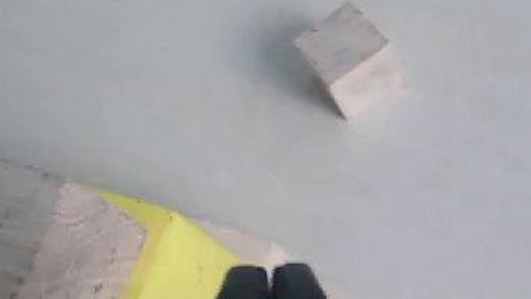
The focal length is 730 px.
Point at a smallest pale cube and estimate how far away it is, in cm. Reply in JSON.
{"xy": [349, 55], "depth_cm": 37.5}
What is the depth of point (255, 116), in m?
0.431
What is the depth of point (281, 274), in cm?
11.1
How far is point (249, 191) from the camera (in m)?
0.409
